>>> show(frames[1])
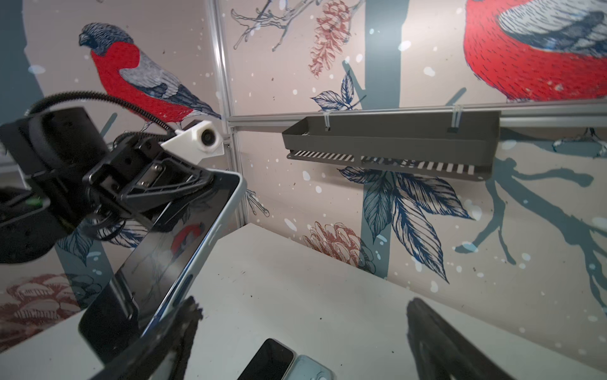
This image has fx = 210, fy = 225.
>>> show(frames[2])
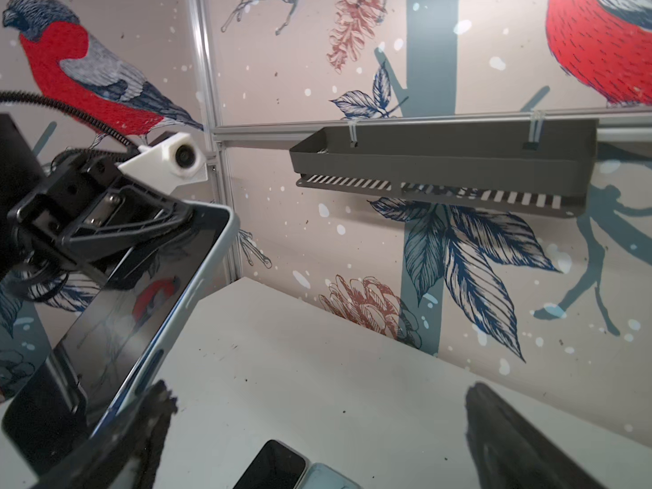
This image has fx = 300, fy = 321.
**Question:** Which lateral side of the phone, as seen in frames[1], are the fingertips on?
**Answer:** right

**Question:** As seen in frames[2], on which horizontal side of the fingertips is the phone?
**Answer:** left

